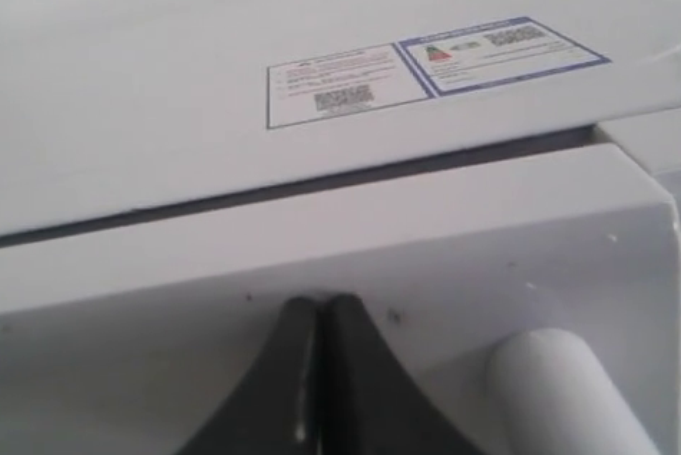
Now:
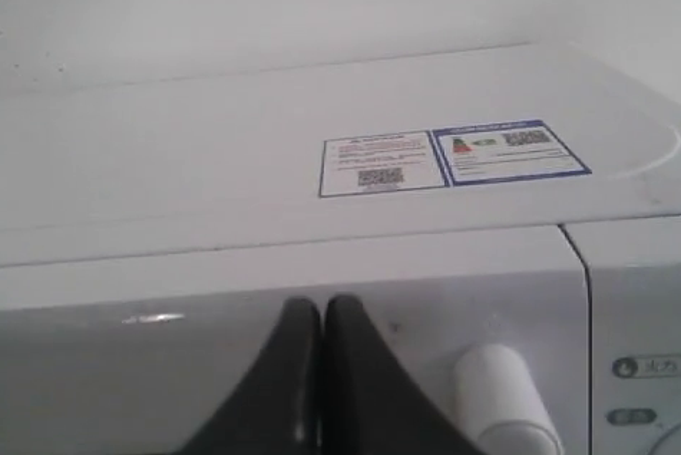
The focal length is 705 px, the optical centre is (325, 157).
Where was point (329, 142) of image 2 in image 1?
[272, 68]
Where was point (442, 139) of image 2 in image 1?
[412, 50]
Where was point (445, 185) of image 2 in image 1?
[428, 97]
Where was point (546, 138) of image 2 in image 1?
[540, 33]
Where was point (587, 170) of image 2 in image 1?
[603, 58]
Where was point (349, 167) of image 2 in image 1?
[301, 91]
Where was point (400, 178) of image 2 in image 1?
[369, 96]
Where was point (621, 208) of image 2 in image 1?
[667, 97]
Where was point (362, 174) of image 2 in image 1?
[319, 97]
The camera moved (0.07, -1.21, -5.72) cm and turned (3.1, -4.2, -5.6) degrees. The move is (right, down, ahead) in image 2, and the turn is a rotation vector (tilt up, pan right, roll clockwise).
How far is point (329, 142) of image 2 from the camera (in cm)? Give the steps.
Same point in image 1: (272, 68)
Lens distortion: small
Corrected for the turn = (272, 68) rotated by (-3.1, 4.2, 5.6) degrees = (331, 104)
Shift in y = 104 - 142 = -38 px
Pixels from centre = 104 - 157 = -53 px
Depth = (focal length · move down - pixels from centre · move ahead) / shift = (705 · (-1.21) - (-53) · (-5.72)) / (-38) = (-853.05 - 303.16) / (-38) = -1156.21 / (-38) = 30.4 cm
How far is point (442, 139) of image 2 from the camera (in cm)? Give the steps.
Same point in image 1: (412, 50)
Lens distortion: small
Corrected for the turn = (412, 50) rotated by (-3.1, 4.2, 5.6) degrees = (473, 99)
Shift in y = 99 - 139 = -40 px
Pixels from centre = 99 - 157 = -58 px
Depth = (focal length · move down - pixels from centre · move ahead) / shift = (705 · (-1.21) - (-58) · (-5.72)) / (-40) = (-853.05 - 331.76) / (-40) = -1184.81 / (-40) = 29.6 cm
